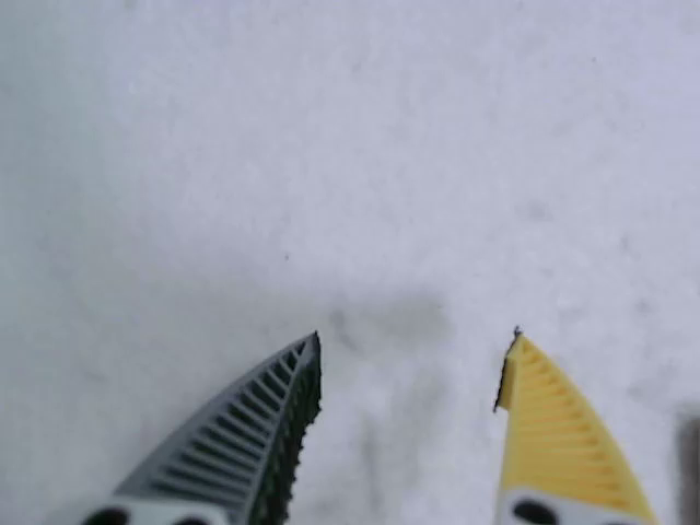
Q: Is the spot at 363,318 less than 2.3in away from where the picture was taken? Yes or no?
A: No.
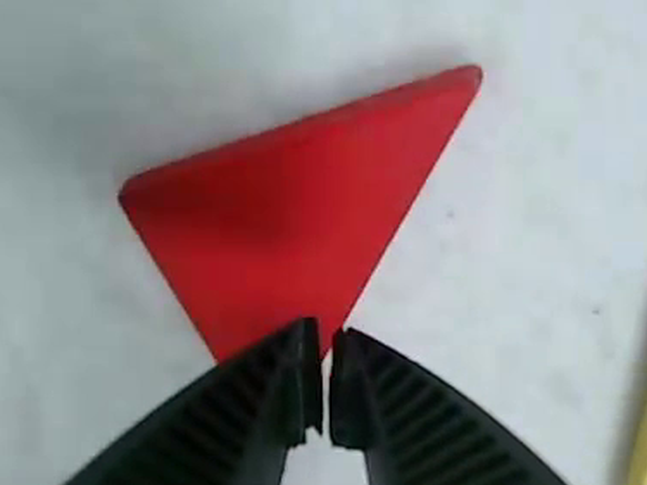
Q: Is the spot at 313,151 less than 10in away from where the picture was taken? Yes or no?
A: Yes.
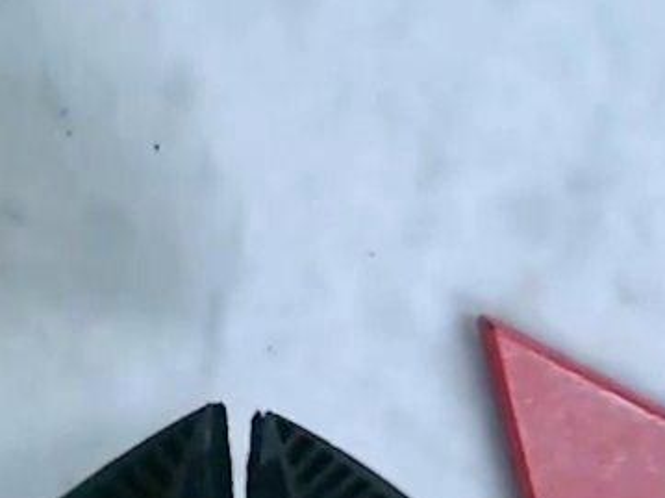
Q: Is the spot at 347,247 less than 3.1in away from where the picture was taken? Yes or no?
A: No.
